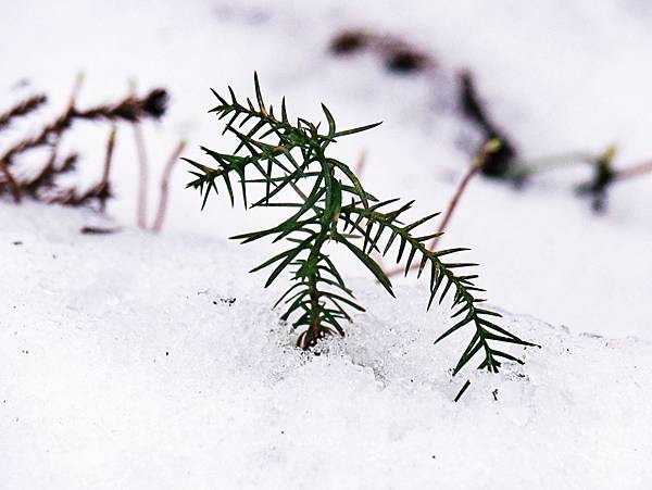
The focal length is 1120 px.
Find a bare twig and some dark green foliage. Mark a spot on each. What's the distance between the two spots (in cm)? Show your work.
Bare twig: pixel (166, 186), depth ≈ 47.7 cm
Dark green foliage: pixel (336, 224), depth ≈ 33.1 cm
Difference across the image ≈ 7.4 cm
Depth difference = 47.7 - 33.1 = 14.6 cm
Total distance = √(difference across the image² + depth difference²) = √(7.4² + 14.6²) = 16.4 cm
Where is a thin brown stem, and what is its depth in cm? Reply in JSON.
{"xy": [455, 199], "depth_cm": 43.4}
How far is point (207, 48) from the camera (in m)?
0.585
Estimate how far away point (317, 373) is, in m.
0.349
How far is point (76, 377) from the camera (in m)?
0.345
